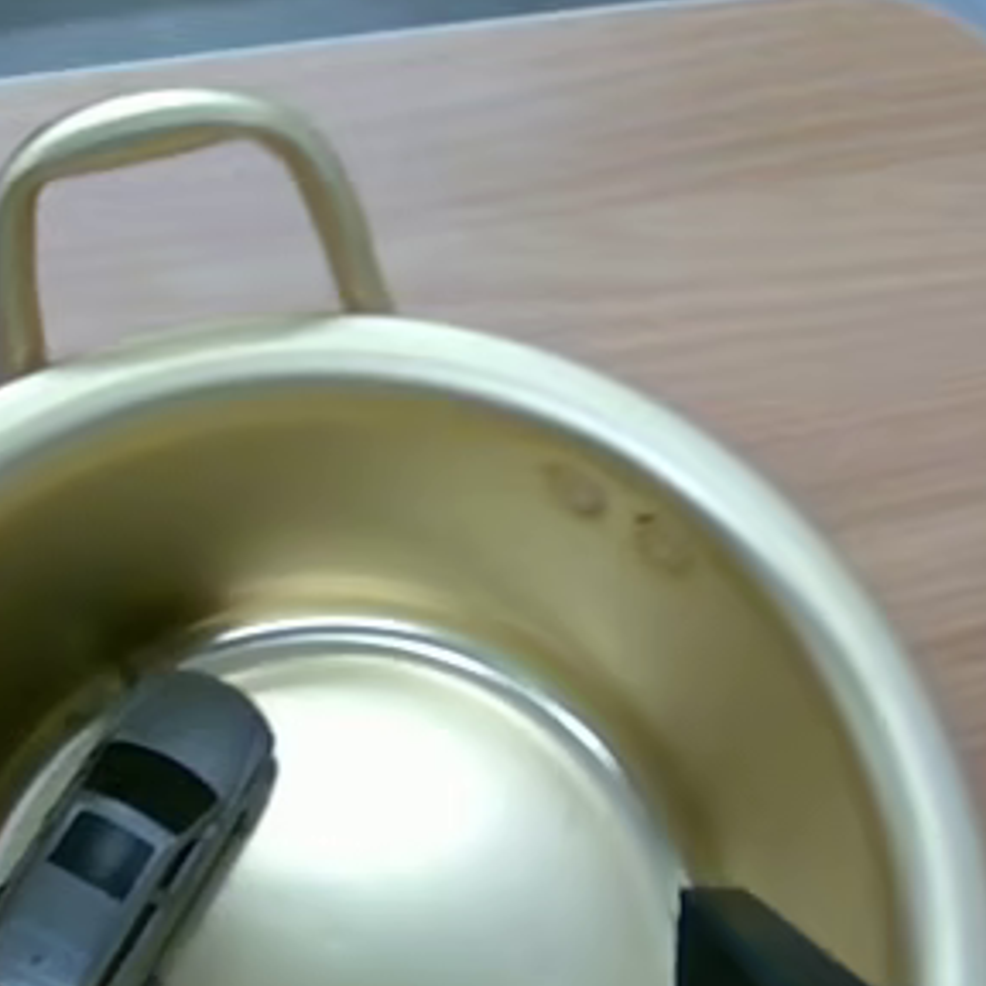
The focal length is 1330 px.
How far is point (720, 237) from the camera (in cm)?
28.8
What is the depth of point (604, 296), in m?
0.28
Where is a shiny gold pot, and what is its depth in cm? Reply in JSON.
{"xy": [566, 676], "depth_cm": 23.4}
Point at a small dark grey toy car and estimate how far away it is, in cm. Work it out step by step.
Pixel: (142, 837)
Endpoints: (47, 825), (191, 917)
Apparent size = sqrt((191 - 47)^2 + (917 - 825)^2) = 171 px
Actual size: about 2.8 cm
Distance = focal length * actual size / apparent size = 1330 * 2.8 / 171 = 21.8 cm
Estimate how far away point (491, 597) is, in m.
0.23
